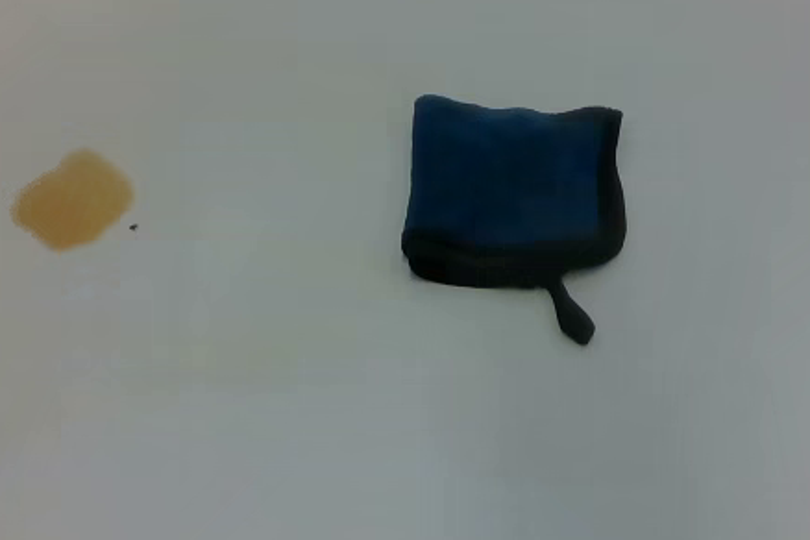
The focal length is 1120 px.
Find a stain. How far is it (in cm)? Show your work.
Pixel: (76, 200)
Edge pixels: (34, 236), (113, 166)
Apparent size = sqrt((113 - 34)^2 + (236 - 166)^2) = 106 px
Real size ≈ 5.8 cm
Depth = focal length * real size / apparent size = 1120 * 5.8 / 106 = 61.3 cm
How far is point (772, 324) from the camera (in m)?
0.540
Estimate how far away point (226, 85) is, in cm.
64.9
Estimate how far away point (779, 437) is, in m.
0.506
